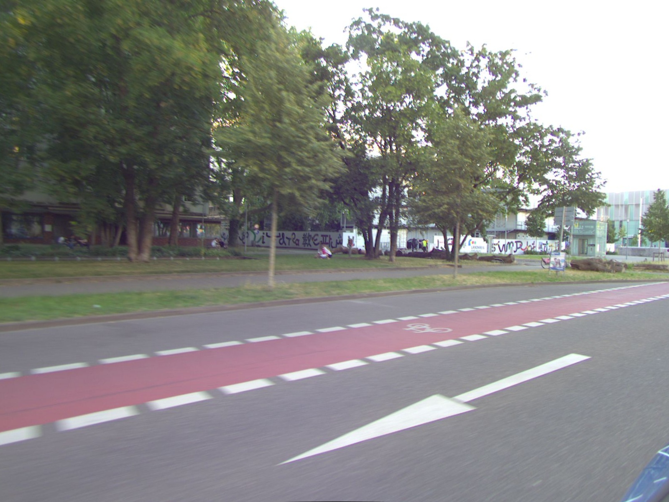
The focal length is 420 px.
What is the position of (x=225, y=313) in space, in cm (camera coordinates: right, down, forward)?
(-236, 131, 904)

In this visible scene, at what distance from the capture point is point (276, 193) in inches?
521

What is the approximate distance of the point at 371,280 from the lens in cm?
1581

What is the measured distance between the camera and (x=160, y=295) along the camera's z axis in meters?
10.7

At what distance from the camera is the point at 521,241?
186ft

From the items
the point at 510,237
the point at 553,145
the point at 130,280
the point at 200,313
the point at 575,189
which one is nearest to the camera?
the point at 200,313

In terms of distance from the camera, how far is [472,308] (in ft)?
33.1

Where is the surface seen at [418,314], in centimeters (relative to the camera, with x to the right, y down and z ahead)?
(187, 135, 921)

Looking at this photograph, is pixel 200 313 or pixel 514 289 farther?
pixel 514 289

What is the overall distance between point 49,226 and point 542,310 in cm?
4685

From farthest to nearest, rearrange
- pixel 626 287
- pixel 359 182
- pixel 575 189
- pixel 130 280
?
pixel 359 182 → pixel 575 189 → pixel 626 287 → pixel 130 280

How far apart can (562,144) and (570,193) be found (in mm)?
2929

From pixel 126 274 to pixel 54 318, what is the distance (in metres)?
6.26

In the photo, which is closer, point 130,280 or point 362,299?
point 362,299

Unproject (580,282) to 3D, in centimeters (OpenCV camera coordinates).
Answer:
(1081, 133, 1816)

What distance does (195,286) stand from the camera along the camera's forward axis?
1233 centimetres

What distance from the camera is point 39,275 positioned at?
12657 millimetres

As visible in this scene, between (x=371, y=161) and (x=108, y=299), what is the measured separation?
15631 millimetres

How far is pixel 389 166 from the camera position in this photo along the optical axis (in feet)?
68.1

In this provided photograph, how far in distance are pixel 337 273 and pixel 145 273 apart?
7.46 m

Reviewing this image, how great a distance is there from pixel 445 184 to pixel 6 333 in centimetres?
1524

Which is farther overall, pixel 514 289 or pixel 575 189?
pixel 575 189

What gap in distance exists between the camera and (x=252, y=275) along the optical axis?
15855 mm
